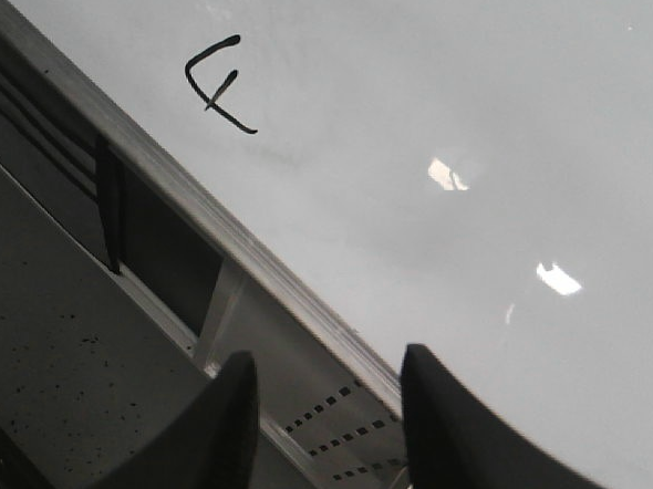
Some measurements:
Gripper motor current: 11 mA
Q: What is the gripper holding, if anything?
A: Nothing can be clearly seen held between its fingers.
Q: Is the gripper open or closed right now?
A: Open
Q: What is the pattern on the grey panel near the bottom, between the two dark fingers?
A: Rows of small dark holes
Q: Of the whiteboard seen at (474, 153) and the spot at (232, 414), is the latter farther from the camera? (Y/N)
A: N
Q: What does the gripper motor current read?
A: The gripper motor current reads 11 mA.
